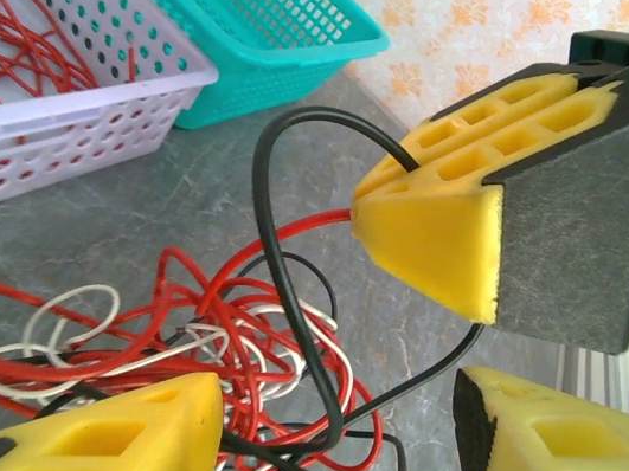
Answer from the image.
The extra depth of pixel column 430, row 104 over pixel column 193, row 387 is 56.3 cm.
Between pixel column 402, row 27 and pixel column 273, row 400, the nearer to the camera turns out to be pixel column 273, row 400.
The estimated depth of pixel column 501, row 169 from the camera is 9.2 cm.
